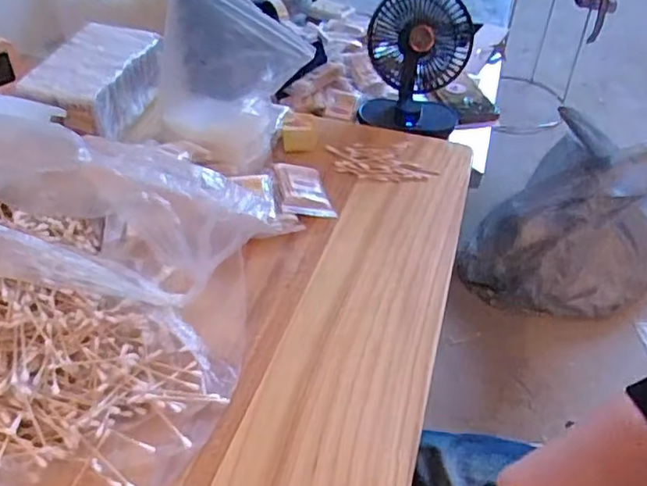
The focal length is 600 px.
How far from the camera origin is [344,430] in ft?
1.672

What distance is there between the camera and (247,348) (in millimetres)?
567

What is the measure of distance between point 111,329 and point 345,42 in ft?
2.410

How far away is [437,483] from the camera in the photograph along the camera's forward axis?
1.777 feet

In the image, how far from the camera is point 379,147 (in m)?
0.806

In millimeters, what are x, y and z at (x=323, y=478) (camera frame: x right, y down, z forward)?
(0, 186, 473)

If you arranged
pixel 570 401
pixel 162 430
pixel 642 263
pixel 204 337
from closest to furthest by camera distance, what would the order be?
pixel 162 430 < pixel 204 337 < pixel 570 401 < pixel 642 263

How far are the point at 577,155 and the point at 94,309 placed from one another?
3.368 ft

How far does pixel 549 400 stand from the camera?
112.9 centimetres

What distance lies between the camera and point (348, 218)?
704 millimetres

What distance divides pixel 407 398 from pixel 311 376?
8.9cm

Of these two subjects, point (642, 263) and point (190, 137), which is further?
point (642, 263)

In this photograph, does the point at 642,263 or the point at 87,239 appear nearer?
the point at 87,239

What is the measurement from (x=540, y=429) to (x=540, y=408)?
0.039 meters

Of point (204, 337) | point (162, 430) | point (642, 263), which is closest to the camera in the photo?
point (162, 430)

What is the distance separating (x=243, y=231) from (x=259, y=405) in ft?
0.495

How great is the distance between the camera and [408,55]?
3.175ft

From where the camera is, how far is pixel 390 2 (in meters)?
0.841

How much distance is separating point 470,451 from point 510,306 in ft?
2.507

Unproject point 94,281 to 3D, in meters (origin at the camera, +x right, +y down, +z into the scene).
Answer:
(-0.203, 0.034, 0.534)

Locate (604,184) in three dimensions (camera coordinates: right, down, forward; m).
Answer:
(0.559, -0.116, 1.187)

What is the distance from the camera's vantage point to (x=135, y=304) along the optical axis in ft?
1.835

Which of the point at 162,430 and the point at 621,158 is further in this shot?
the point at 621,158
